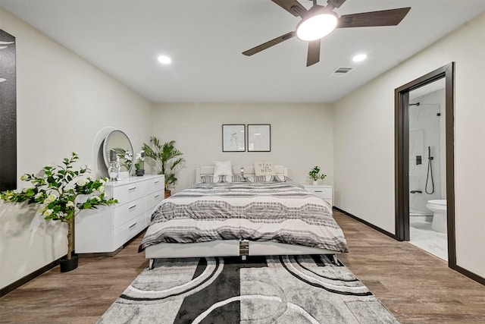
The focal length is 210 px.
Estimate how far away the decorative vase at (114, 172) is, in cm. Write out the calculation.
Opposite edges: (114, 161), (114, 180)
Physical span ≈ 27.9 cm
Span in the image = 180 − 161 = 19 px
Distance from the camera = focal length × physical span / span in the image = 210 × 27.9 / 19 = 308.4 cm
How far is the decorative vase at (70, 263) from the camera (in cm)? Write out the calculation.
Opposite edges: (59, 263), (78, 263)
Physical span ≈ 19.3 cm
Span in the image = 78 − 59 = 19 px
Distance from the camera = focal length × physical span / span in the image = 210 × 19.3 / 19 = 213.3 cm
